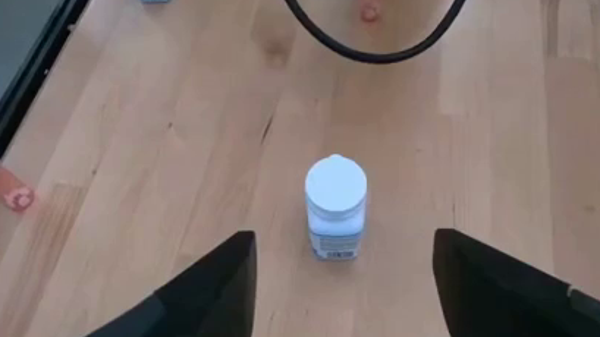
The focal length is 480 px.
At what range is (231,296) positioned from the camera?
79 mm

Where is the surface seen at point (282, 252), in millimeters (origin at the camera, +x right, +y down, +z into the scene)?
(-13, 65, 368)

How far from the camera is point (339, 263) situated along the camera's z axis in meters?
0.360

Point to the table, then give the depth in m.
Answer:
[543, 131], 0.403 m

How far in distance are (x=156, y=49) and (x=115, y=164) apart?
0.133 m

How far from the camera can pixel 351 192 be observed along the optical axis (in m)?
0.297

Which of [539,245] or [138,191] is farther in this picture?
[138,191]

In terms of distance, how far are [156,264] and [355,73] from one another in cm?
24.4

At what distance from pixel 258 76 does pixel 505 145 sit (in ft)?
0.753

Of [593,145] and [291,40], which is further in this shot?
[291,40]

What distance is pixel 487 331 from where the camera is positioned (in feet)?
0.276

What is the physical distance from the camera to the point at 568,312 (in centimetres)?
6.6

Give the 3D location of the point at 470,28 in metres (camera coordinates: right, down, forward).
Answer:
(0.167, -0.138, 0.464)

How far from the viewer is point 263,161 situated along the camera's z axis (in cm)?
40.8

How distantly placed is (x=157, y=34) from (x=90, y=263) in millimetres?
241

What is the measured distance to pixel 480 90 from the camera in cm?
42.9

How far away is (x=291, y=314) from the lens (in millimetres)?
345
